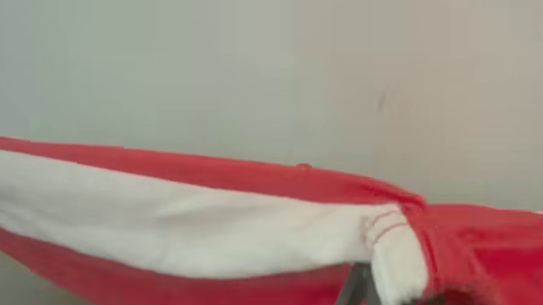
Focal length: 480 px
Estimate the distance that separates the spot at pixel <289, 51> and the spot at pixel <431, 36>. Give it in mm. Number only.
131
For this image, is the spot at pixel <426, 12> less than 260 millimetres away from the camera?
No.
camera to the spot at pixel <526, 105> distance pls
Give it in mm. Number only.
319
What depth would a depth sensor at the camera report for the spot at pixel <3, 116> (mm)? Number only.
800
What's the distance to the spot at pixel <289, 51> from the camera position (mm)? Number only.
429
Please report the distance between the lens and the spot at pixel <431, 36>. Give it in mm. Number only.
342
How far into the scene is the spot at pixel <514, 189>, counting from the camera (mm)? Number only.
355
